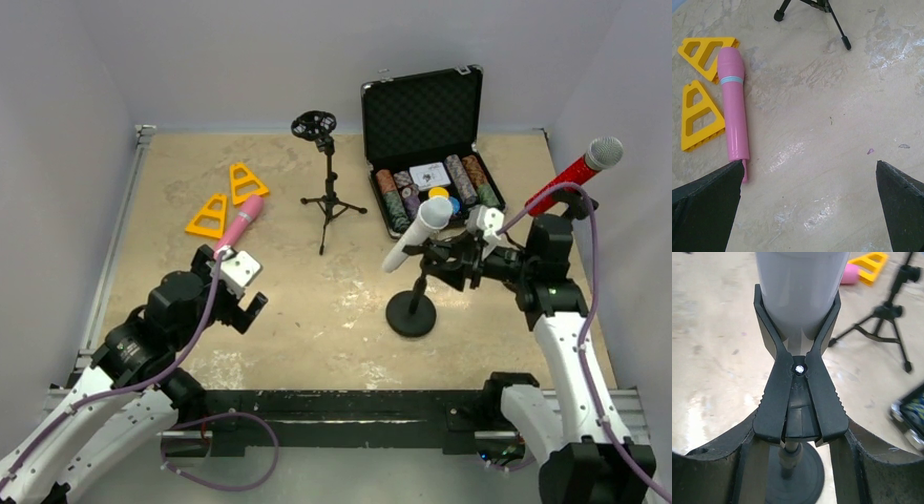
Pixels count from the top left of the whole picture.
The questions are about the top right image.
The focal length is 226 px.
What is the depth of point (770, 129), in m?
0.373
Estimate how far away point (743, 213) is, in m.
0.348
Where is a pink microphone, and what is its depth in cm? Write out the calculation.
Location: (733, 107)
Edges: (728, 47), (745, 182)
Apparent size = sqrt((745 - 728)^2 + (182 - 47)^2) = 136 px
Physical size ≈ 23.3 cm
Distance = focal length * physical size / apparent size = 226 * 23.3 / 136 = 38.7 cm
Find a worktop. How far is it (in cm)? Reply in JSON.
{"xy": [890, 105], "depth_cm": 33.3}
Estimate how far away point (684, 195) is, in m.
0.087
